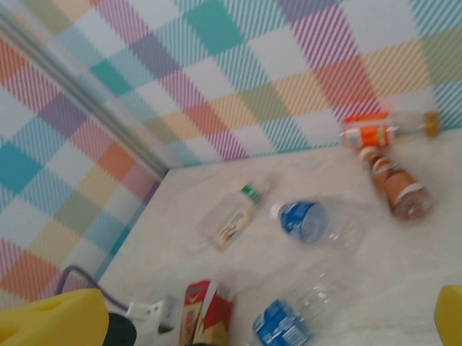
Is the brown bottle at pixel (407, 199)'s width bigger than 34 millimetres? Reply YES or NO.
YES
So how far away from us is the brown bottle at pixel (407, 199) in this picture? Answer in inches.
17.3
